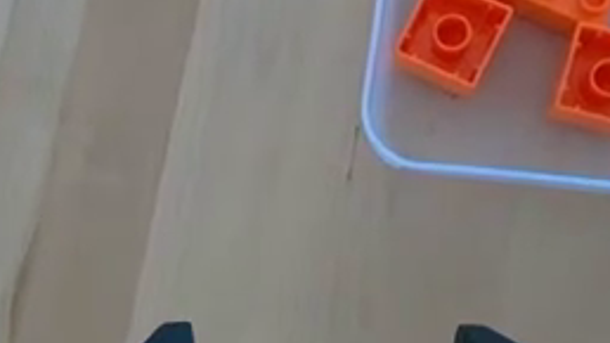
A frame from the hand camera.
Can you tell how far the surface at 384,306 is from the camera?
0.297m.
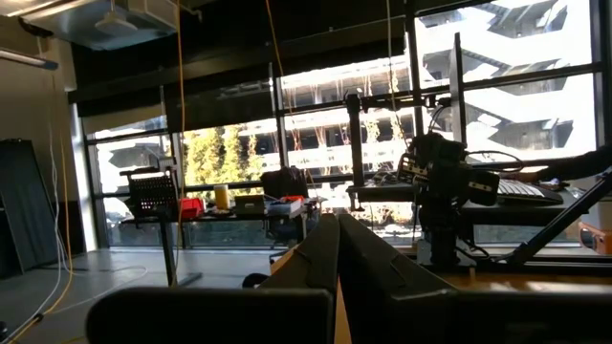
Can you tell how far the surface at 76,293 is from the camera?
2.999m.
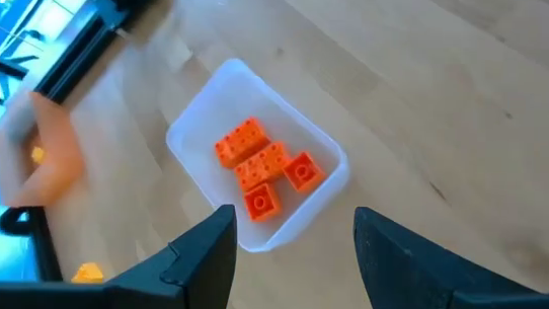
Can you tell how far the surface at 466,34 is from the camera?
0.327m.
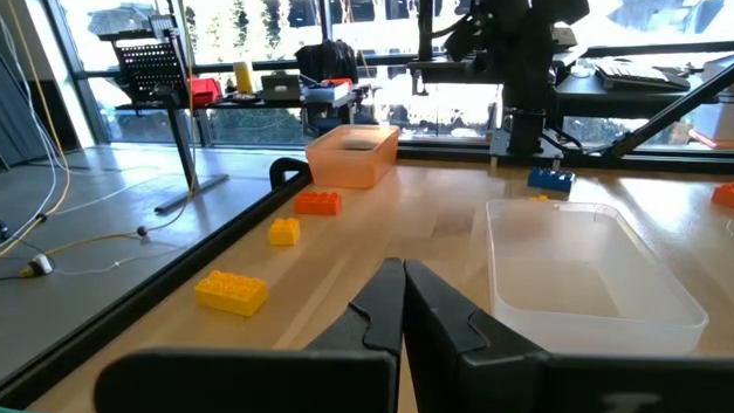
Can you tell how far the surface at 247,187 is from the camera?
3.110m.
